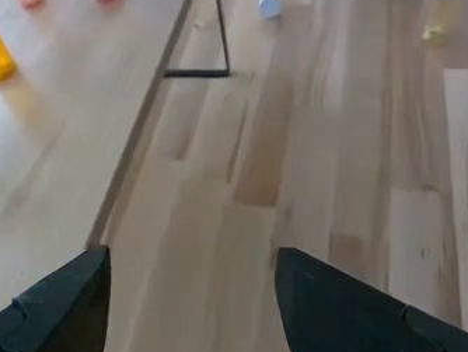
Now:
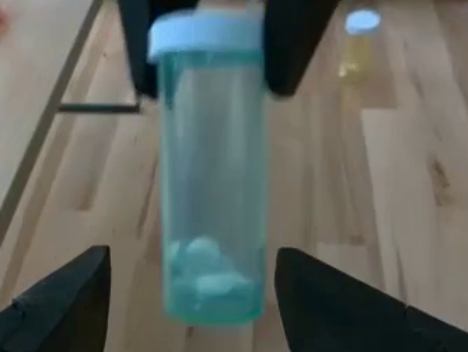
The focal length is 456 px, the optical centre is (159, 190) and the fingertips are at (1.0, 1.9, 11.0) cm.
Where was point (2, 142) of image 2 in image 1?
[126, 91]
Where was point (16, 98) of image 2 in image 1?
[135, 58]
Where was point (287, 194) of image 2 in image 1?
[365, 147]
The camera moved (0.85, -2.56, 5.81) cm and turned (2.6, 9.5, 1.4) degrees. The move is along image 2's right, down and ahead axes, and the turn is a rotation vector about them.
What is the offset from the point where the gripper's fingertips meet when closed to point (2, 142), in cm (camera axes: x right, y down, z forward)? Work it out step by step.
Same point in image 1: (126, 91)
Lens distortion: small
With the camera's turn undone = (126, 91) rotated by (-2.6, -9.5, -1.4) degrees = (47, 112)
Disparity in x = 47 − 2 = 45 px
Pixels from centre = 47 − 159 = -112 px
Depth = (focal length × move right − pixels from centre × move ahead) / disparity = (456 × 0.85 − (-112) × 5.81) / 45 = (387.6 − (-650.72)) / 45 = 1038.32 / 45 = 23.1 cm
Right of the camera = (x − centre x) × depth / focal length = (2 − 159) × 23.1 / 456 = -8.0 cm
Down from the camera = (y − centre y) × depth / focal length = (142 − 190) × 23.1 / 456 = -2.4 cm
Offset = (right, down, depth) − fingertips = (-8.0, -2.4, 23.1) − (1.0, 1.9, 11.0) = (-9.0, -4.3, 12.1) cm
Is that point where the fingertips would close? no
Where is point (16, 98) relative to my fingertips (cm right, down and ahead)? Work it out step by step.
Same point in image 1: (135, 58)
Lens distortion: small
With the camera's turn undone = (135, 58) rotated by (-2.6, -9.5, -1.4) degrees = (56, 79)
Disparity in x = 56 − 16 = 40 px
Pixels from centre = 56 − 159 = -103 px
Depth = (focal length × move right − pixels from centre × move ahead) / disparity = (456 × 0.85 − (-103) × 5.81) / 40 = (387.6 − (-598.43)) / 40 = 986.03 / 40 = 24.7 cm
Right of the camera = (x − centre x) × depth / focal length = (16 − 159) × 24.7 / 456 = -7.7 cm
Down from the camera = (y − centre y) × depth / focal length = (98 − 190) × 24.7 / 456 = -5.0 cm
Offset = (right, down, depth) − fingertips = (-7.7, -5.0, 24.7) − (1.0, 1.9, 11.0) = (-8.7, -6.9, 13.7) cm
Is that point where the fingertips would close? no
